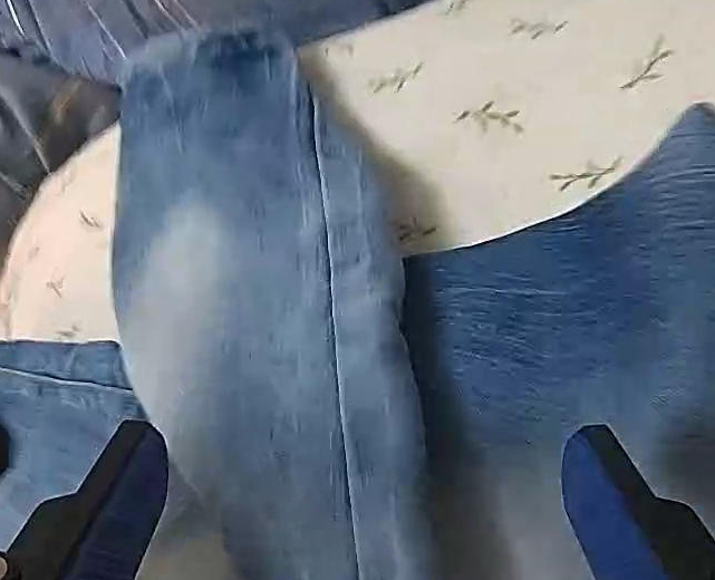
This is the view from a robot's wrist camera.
With the spot at pixel [499, 567] as zero, what's the depth of the spot at pixel [180, 30]? [centimetres] Roughly is fine. Tell me briefly. I'd say 28 cm.
With the spot at pixel [544, 73] as zero, what's the depth of the spot at pixel [390, 11]? [centimetres] Roughly is fine. Tell me briefly. I'd say 12 cm.
With the spot at pixel [548, 572] as zero, what's the depth of the spot at pixel [283, 119]? [centimetres] Roughly is fine. Tell me briefly. I'd say 11 cm.
Say the depth of the spot at pixel [242, 244]. [centimetres] Roughly is fine. Tell me briefly. It's 26 cm away.
How much is the distance from the spot at pixel [548, 572] to the spot at pixel [242, 244]? [centimetres] Roughly is fine. Tell me briefly. Approximately 16 cm.
